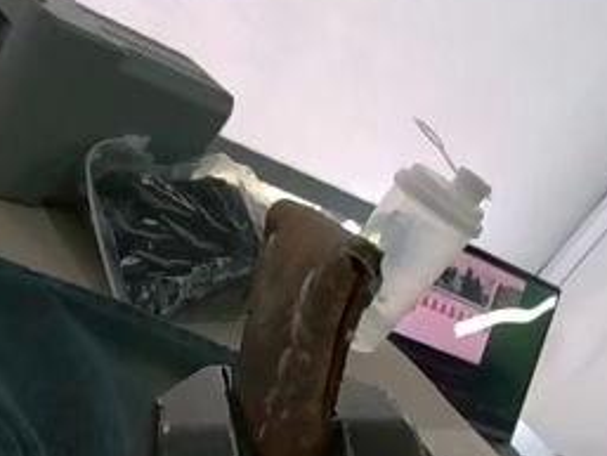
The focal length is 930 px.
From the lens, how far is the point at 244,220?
0.61m

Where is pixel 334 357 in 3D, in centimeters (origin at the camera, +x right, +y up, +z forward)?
(0.2, -1.1, 7.6)

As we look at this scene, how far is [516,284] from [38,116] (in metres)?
0.87

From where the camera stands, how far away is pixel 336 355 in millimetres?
76

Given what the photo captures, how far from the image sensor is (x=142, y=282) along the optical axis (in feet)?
1.70

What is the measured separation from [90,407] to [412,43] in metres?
0.77

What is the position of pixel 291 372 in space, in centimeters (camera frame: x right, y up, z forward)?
(-0.1, -1.2, 7.6)

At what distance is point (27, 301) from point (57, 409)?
0.08 metres

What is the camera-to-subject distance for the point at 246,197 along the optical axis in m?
0.63

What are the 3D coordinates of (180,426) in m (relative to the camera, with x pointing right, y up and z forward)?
(-0.010, -0.016, 0.073)

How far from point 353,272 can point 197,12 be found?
83.1 cm

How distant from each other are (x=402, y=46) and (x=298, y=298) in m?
1.02

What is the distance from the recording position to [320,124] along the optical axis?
1051 millimetres

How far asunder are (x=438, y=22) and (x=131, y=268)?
663 mm

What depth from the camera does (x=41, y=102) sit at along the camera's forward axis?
520mm

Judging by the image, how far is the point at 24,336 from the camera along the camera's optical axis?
403 mm

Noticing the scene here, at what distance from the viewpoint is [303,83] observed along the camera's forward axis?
39.65 inches

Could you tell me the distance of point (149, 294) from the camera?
51.4 centimetres
